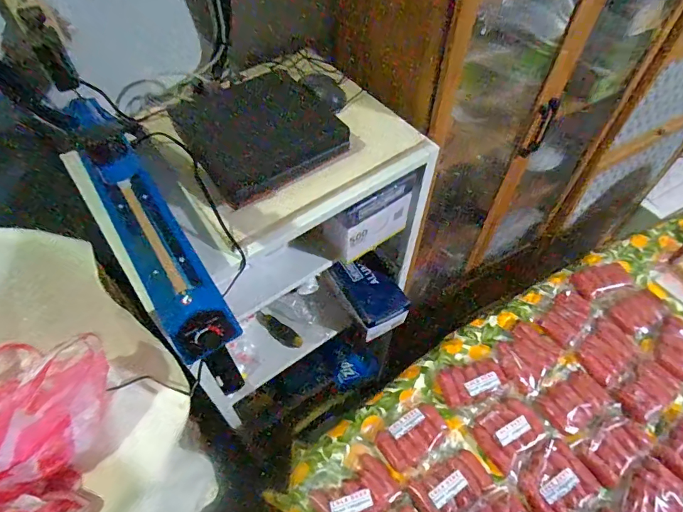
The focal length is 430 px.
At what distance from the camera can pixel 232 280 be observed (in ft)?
1.912

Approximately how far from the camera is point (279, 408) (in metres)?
1.177

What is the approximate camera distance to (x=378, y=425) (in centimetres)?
79.1

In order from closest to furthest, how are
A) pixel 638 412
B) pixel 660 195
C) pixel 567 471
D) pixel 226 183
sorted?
pixel 226 183
pixel 567 471
pixel 638 412
pixel 660 195

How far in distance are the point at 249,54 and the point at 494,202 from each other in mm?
639

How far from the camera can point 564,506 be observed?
72.0 cm

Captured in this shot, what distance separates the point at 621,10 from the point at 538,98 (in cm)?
22.9

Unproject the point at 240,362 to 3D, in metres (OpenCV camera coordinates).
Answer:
(-0.223, 0.236, 0.938)

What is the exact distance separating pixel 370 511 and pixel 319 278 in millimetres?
484

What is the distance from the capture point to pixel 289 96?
2.212 feet

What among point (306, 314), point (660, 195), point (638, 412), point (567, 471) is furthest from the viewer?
point (660, 195)

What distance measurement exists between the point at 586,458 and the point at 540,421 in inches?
3.52

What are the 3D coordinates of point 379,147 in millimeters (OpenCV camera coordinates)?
(60, -171, 669)

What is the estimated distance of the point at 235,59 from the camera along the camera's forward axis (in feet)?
2.418

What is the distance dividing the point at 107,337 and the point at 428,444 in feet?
2.019

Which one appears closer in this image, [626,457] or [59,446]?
[59,446]

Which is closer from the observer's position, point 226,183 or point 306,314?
point 226,183

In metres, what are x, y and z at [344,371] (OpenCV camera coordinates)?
(0.010, 0.330, 1.220)

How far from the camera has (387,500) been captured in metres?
0.714

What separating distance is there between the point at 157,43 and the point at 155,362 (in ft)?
1.902

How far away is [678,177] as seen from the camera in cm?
179.9

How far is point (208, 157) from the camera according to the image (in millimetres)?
602

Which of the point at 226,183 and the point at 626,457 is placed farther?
the point at 626,457
